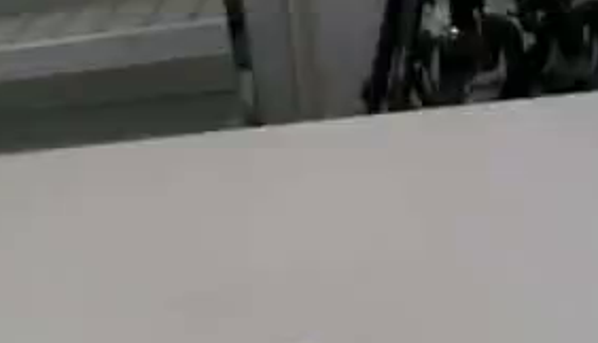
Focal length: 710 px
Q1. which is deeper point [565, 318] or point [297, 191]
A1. point [297, 191]

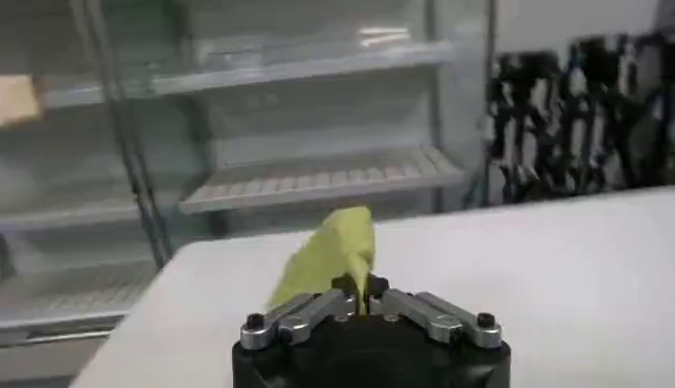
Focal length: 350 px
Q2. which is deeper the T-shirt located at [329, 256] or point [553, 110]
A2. point [553, 110]

